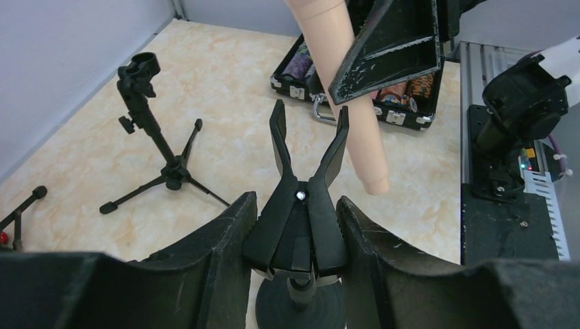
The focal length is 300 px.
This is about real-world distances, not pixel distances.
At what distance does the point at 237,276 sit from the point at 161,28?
0.839 meters

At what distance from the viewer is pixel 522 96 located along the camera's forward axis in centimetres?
36.0

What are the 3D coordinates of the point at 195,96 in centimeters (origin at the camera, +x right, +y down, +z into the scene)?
(-19.8, -13.6, 59.0)

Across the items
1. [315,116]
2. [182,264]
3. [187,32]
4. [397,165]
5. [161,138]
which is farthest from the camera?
[187,32]

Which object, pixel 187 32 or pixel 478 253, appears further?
pixel 187 32

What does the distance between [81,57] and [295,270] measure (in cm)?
70.0

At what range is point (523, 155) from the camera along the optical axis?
1.572ft

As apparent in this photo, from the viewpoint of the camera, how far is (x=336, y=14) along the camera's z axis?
19.2 cm

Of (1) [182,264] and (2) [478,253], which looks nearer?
(1) [182,264]

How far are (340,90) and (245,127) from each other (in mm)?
349

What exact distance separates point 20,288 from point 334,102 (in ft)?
0.652

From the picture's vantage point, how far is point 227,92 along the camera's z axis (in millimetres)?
592

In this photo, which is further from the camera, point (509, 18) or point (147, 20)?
point (147, 20)

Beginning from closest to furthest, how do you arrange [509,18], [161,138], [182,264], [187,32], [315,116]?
[182,264] < [161,138] < [315,116] < [509,18] < [187,32]

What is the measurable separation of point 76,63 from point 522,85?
0.764 metres

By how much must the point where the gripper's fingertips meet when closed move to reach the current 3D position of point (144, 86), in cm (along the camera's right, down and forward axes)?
(-16.3, -10.4, 16.9)

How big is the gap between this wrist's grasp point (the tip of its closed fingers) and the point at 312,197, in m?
0.031

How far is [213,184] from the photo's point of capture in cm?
46.6

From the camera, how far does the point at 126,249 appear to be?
40.7 cm

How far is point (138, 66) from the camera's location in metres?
0.344

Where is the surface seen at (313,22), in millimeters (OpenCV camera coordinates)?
(12, -94, 195)

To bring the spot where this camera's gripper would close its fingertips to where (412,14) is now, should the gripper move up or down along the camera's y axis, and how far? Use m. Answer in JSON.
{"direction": "up", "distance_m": 0.122}

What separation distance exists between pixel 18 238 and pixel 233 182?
0.973 feet

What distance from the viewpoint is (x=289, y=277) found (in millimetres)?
116

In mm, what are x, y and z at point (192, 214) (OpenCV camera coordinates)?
(-151, 73, 436)

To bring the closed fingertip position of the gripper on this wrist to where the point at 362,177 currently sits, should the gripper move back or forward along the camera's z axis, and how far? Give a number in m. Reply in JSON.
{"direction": "forward", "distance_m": 0.126}

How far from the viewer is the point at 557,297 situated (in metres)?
0.030
